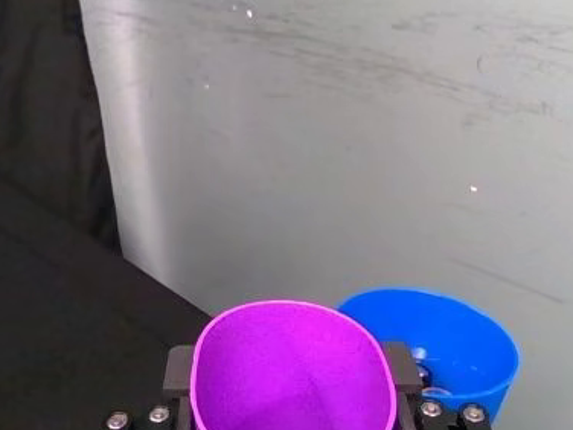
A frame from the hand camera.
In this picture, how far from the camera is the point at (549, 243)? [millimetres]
approx. 601 millimetres
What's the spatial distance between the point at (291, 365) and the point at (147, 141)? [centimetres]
approx. 87.7 centimetres
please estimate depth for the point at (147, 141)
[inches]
approx. 39.3 inches
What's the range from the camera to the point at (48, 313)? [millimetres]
approx. 497 millimetres
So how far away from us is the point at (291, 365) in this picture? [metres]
approx. 0.170 metres
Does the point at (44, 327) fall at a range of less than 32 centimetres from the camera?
nope
